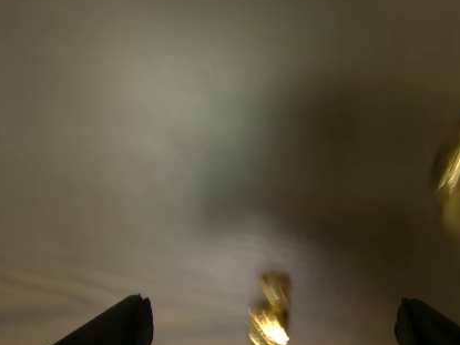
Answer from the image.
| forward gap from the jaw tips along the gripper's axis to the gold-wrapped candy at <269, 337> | 6.5 centimetres. |
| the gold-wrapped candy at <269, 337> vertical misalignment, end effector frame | 9.6 centimetres down. |
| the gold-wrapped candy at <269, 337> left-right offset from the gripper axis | 0.6 centimetres left. |
